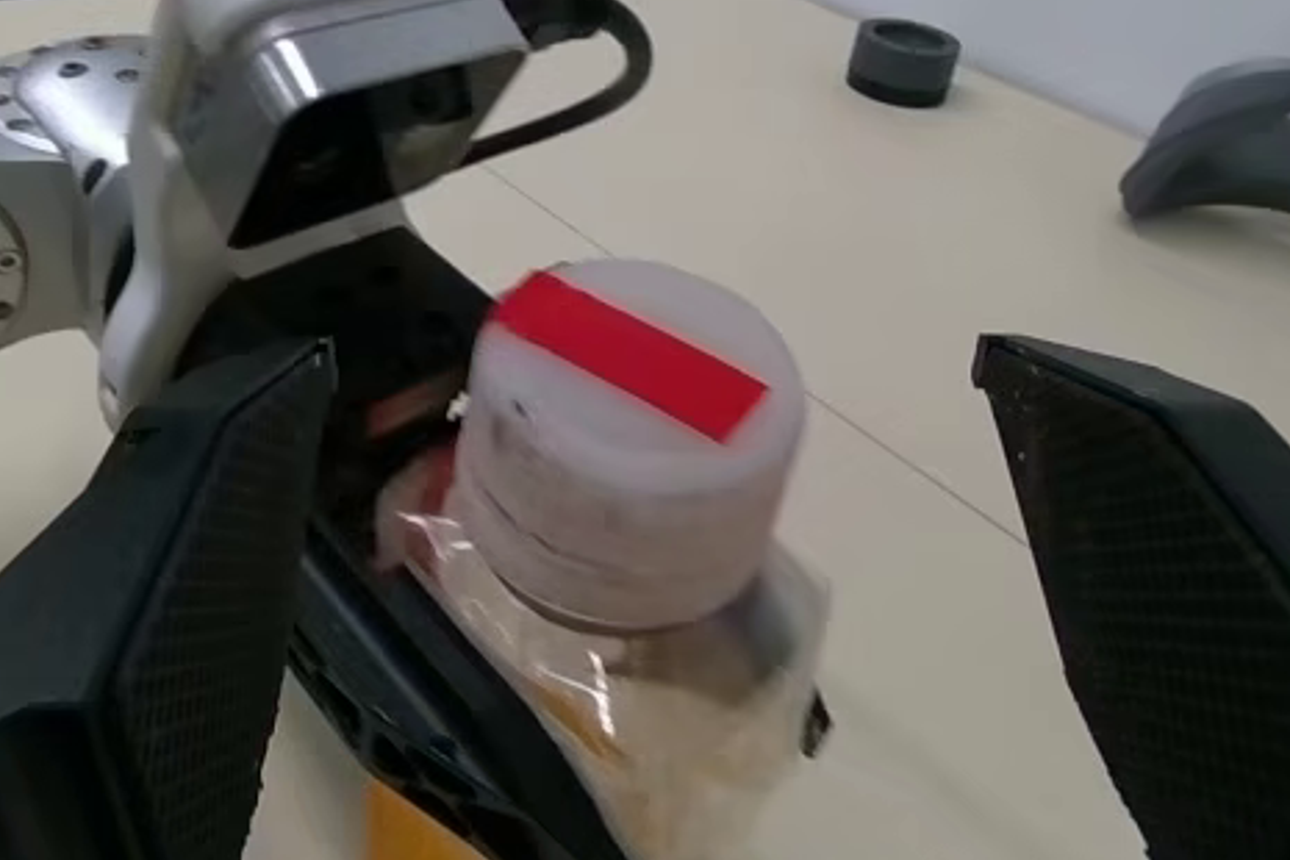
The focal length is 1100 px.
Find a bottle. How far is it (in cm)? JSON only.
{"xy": [595, 528], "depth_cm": 12.0}
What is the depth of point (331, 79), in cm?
13.8
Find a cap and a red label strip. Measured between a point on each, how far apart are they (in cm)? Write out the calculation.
Cap: pixel (636, 406), depth ≈ 12.3 cm
Red label strip: pixel (620, 348), depth ≈ 13.0 cm
Gap across the image ≈ 0.6 cm
Depth gap = 13.0 − 12.3 = 0.7 cm
Distance = √(gap across the image² + depth gap²) = √(0.6² + 0.7²) = 0.9 cm
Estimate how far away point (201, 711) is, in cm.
6.8
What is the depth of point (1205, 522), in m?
0.070
